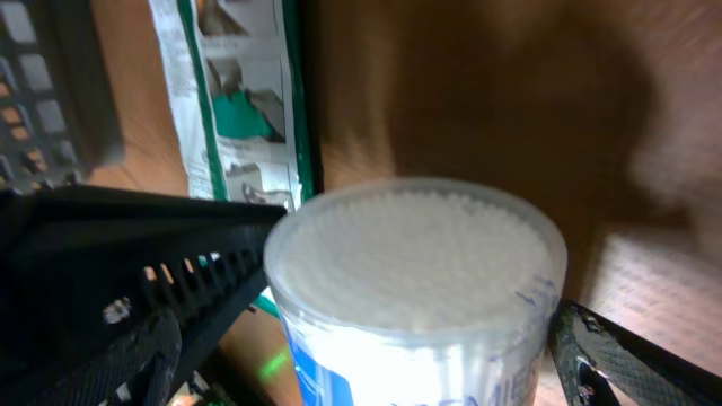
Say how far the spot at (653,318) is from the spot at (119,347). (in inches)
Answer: 5.4
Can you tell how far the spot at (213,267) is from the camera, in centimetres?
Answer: 12.4
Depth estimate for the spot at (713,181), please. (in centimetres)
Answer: 8.8
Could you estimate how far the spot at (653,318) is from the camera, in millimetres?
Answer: 106
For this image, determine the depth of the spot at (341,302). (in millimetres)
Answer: 85
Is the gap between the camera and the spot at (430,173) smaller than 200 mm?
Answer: yes
